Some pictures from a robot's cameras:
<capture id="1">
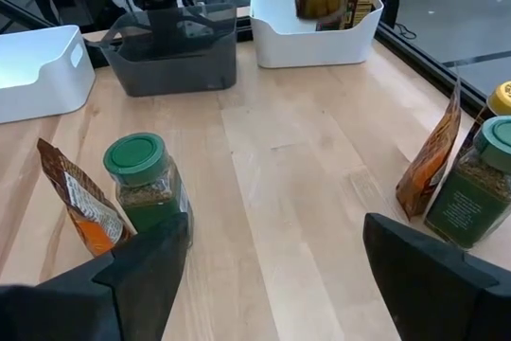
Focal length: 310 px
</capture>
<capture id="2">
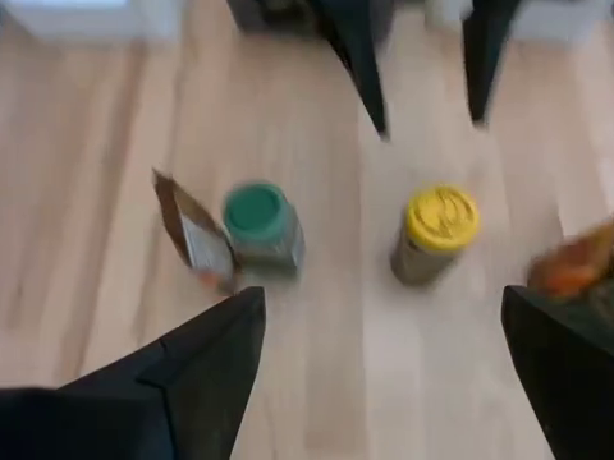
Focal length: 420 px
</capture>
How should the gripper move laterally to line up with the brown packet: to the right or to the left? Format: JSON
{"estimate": "left"}
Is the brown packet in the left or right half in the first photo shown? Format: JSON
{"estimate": "left"}
